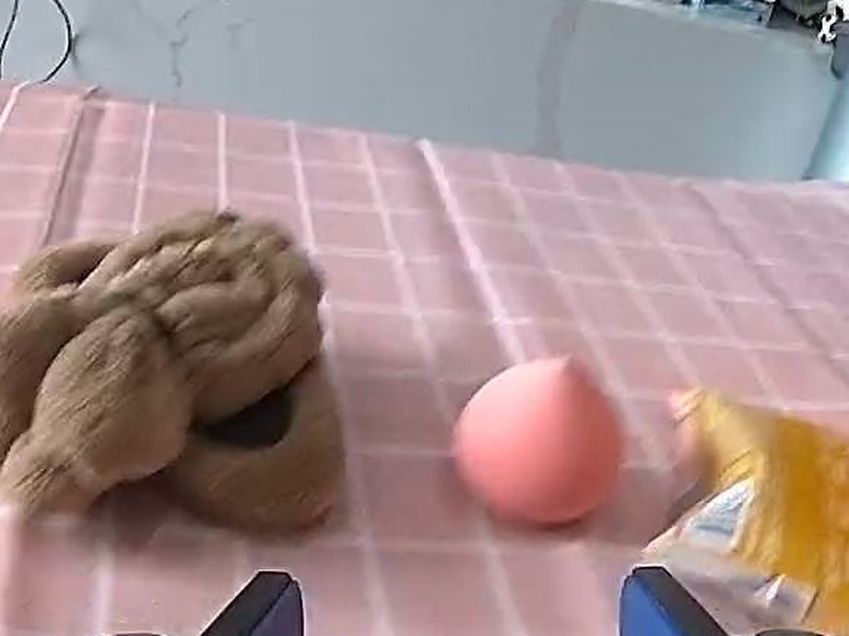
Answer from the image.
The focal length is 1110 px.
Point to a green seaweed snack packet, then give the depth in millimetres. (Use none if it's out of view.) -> none
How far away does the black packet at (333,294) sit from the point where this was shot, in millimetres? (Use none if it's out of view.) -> none
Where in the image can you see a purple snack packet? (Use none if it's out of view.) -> none
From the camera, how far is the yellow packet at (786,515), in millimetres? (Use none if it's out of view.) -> 331 mm
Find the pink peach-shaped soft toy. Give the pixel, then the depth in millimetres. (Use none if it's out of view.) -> (538,441), 337 mm
